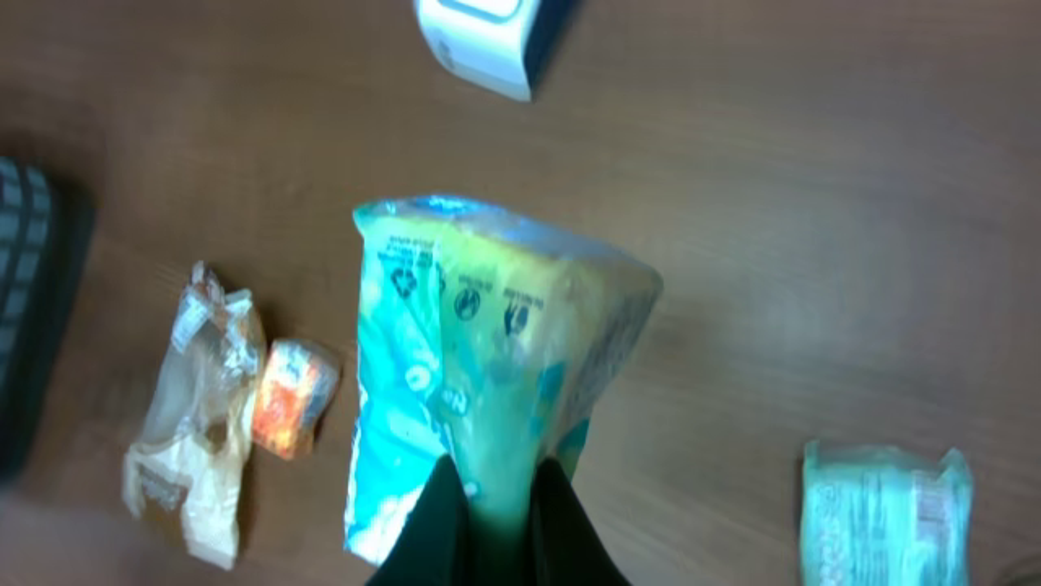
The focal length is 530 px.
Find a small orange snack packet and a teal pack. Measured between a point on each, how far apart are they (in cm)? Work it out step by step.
Small orange snack packet: pixel (301, 373), depth ≈ 40.1 cm
Teal pack: pixel (505, 301), depth ≈ 8.3 cm
Offset across the image ≈ 17.3 cm
Depth offset = 40.1 - 8.3 = 31.8 cm
Total distance = √(offset across the image² + depth offset²) = √(17.3² + 31.8²) = 36.2 cm
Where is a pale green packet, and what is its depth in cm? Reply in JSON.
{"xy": [887, 502], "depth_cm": 28.3}
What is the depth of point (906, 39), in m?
0.32
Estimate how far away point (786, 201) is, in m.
0.33
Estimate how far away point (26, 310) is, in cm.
50.0
